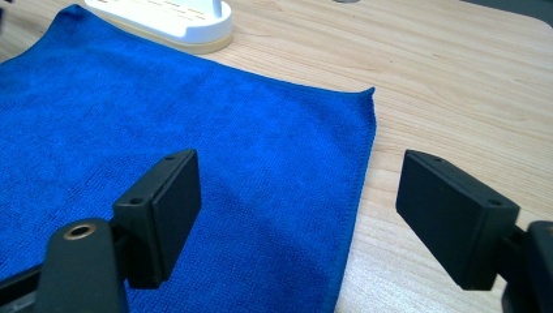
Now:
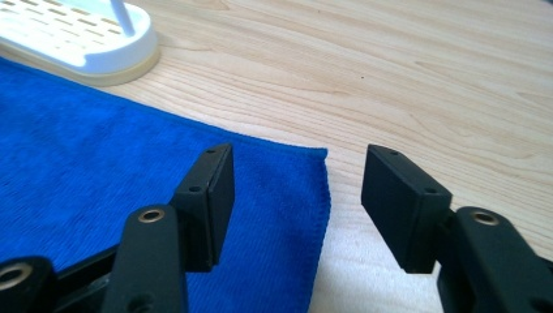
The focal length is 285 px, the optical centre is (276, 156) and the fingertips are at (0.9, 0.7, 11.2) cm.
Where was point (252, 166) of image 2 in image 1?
[313, 107]
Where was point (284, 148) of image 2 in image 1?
[339, 94]
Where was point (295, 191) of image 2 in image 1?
[348, 120]
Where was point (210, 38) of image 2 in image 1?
[270, 29]
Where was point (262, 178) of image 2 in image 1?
[322, 114]
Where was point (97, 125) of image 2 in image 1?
[194, 76]
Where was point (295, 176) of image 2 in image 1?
[347, 111]
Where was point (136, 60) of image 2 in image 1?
[220, 36]
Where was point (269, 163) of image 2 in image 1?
[327, 104]
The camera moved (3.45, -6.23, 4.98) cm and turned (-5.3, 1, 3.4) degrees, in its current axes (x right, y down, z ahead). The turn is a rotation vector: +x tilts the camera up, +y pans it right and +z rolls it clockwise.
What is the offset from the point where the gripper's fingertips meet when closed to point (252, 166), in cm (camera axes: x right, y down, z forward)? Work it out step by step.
Match in image 1: (313, 107)
Lens distortion: small
Corrected for the turn = (313, 107) rotated by (5.3, -1, -3.4) degrees = (305, 77)
Disparity in y = 77 - 166 = -89 px
Pixels from centre = 77 - 156 = -79 px
Depth = (focal length * move down - pixels from centre * move ahead) / disparity = (285 * (-6.23) - (-79) * 4.98) / (-89) = (-1775.55 - (-393.42)) / (-89) = -1382.13 / (-89) = 15.5 cm
Right of the camera = (x - centre x) * depth / focal length = (252 - 276) * 15.5 / 285 = -1.3 cm
Down from the camera = (y - centre y) * depth / focal length = (166 - 156) * 15.5 / 285 = 0.5 cm
From the fingertips = (right, down, depth) - fingertips = (-1.3, 0.5, 15.5) - (0.9, 0.7, 11.2) = (-2.2, -0.2, 4.3) cm
If I closed now, would that point be between the fingertips? no
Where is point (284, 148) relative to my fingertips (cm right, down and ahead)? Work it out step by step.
Match in image 1: (339, 94)
Lens distortion: small
Corrected for the turn = (339, 94) rotated by (5.3, -1, -3.4) degrees = (331, 62)
Disparity in y = 62 - 148 = -86 px
Pixels from centre = 62 - 156 = -94 px
Depth = (focal length * move down - pixels from centre * move ahead) / disparity = (285 * (-6.23) - (-94) * 4.98) / (-86) = (-1775.55 - (-468.12)) / (-86) = -1307.43 / (-86) = 15.2 cm
Right of the camera = (x - centre x) * depth / focal length = (284 - 276) * 15.2 / 285 = 0.4 cm
Down from the camera = (y - centre y) * depth / focal length = (148 - 156) * 15.2 / 285 = -0.4 cm
From the fingertips = (right, down, depth) - fingertips = (0.4, -0.4, 15.2) - (0.9, 0.7, 11.2) = (-0.5, -1.1, 4.0) cm
If I closed now, would that point be between the fingertips? no
